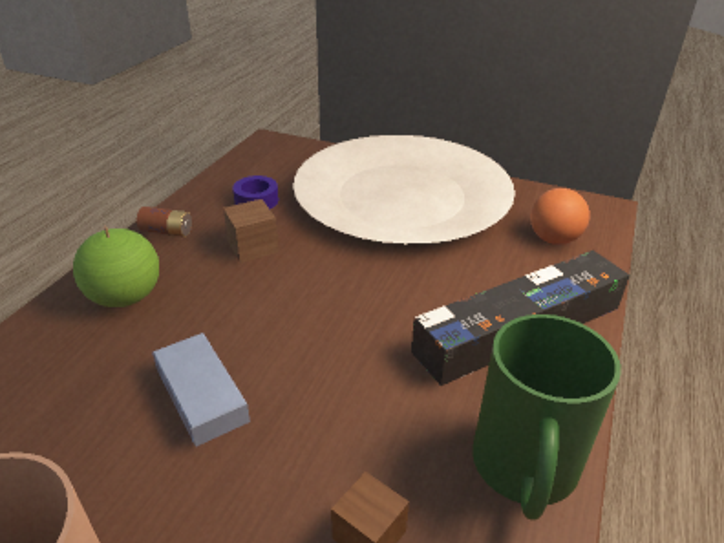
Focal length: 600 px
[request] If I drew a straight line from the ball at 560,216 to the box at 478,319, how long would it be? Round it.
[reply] 18 centimeters.
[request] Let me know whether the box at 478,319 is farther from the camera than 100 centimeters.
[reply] No.
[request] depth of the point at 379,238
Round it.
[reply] 60 centimeters.
